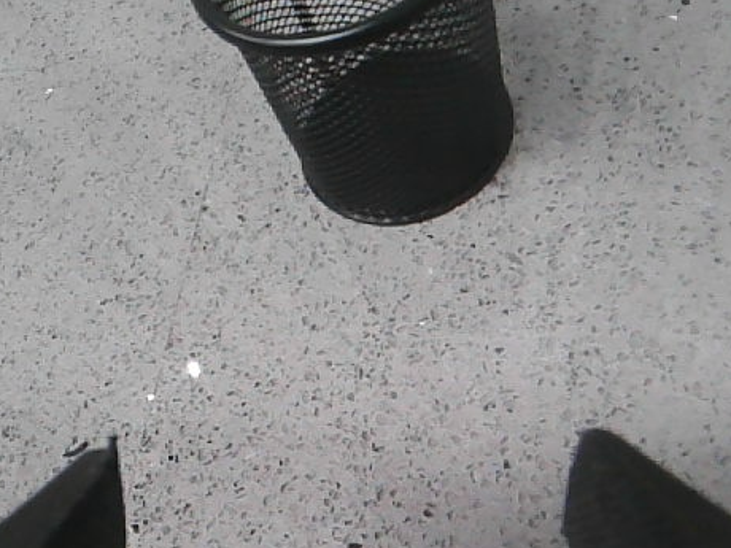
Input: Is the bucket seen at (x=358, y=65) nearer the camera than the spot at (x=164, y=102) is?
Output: yes
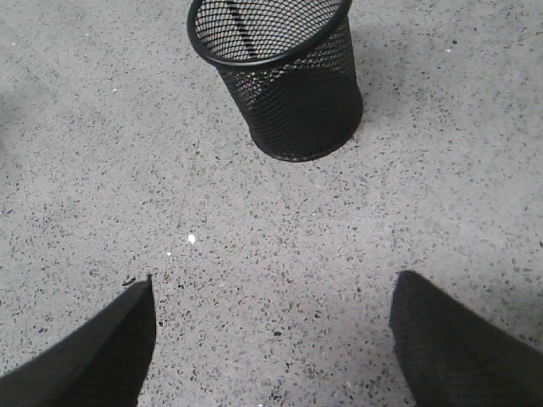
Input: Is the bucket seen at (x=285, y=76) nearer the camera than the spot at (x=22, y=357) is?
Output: yes
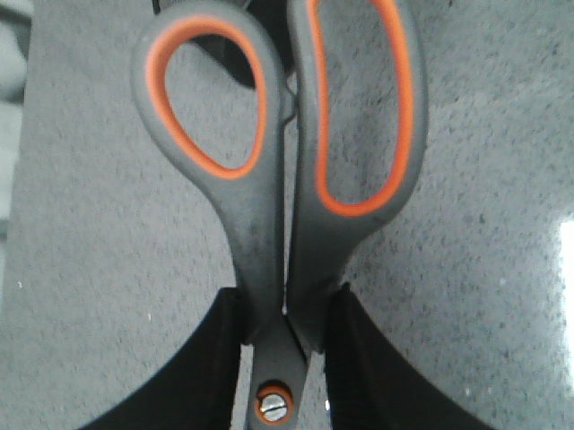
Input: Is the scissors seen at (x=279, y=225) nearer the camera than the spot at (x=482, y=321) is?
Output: yes
